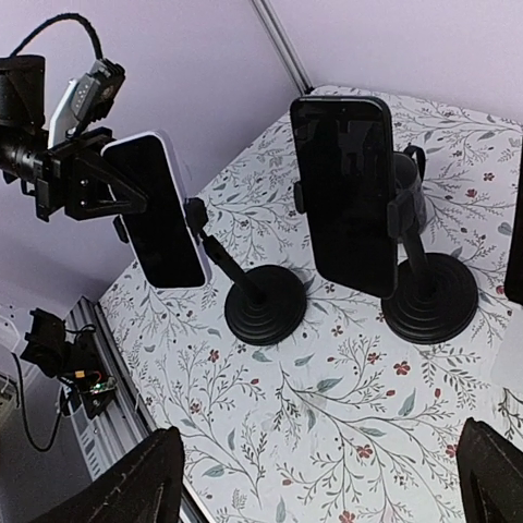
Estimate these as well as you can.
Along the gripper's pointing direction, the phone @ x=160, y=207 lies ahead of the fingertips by 22.7 cm.
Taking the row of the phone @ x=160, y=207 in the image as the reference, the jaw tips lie below it.
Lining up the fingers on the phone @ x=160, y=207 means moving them 13.2 cm to the left and 0.1 cm up.
